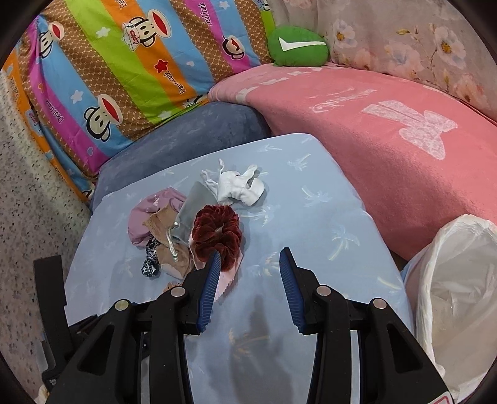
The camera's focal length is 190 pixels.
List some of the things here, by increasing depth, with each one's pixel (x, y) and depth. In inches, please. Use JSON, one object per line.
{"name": "pink fabric cloth", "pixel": [226, 278], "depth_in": 8.1}
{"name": "dark red velvet scrunchie", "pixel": [216, 227], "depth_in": 9.0}
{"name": "beige fabric cloth", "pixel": [158, 223], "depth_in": 9.0}
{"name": "gray fabric pouch", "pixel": [199, 196], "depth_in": 10.3}
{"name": "pink fabric cloth", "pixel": [139, 234], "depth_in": 11.1}
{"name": "white cloth", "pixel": [230, 184], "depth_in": 11.2}
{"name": "mauve fabric cloth", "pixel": [212, 127], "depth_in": 24.7}

